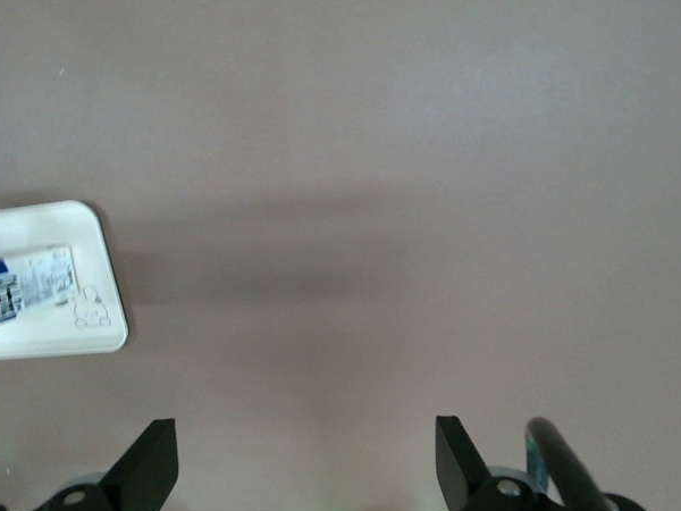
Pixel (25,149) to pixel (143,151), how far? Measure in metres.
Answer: about 0.172 m
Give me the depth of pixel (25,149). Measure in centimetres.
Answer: about 58.1 cm
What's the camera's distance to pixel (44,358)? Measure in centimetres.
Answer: about 66.7 cm
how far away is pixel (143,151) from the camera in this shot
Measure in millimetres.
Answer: about 559 mm
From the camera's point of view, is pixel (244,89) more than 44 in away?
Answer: nope
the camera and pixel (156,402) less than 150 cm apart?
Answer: yep
